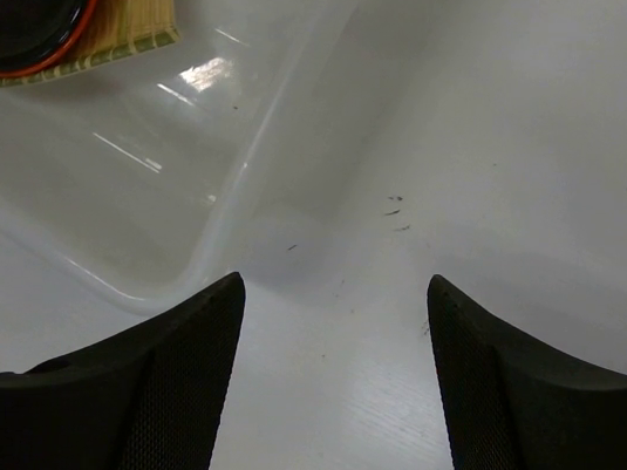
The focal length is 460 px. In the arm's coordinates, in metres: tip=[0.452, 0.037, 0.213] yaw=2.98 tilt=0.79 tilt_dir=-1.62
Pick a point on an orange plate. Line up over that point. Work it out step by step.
Orange plate: at (38, 18)
Where the gripper would land: (375, 227)
Gap right in the picture ≈ -0.225 m
Gap up in the picture ≈ 0.142 m
Picture right, in the arm's axes = (cos(yaw), sin(yaw)) = (cos(2.98), sin(2.98)) = (-0.987, 0.161)
Picture up, in the arm's axes = (-sin(yaw), cos(yaw)) = (-0.161, -0.987)
Move = gap right × picture right + gap up × picture up = -0.225 × (-0.987, 0.161) + 0.142 × (-0.161, -0.987) = (0.199, -0.176) m
Goal = tip + move = (0.452, 0.037) + (0.199, -0.176) = (0.651, -0.139) m
Distance to move = √(0.199² + (-0.176)²) = 0.266 m
Lined up before moving (within 0.02 m)? 0.266 ≥ 0.02, so no
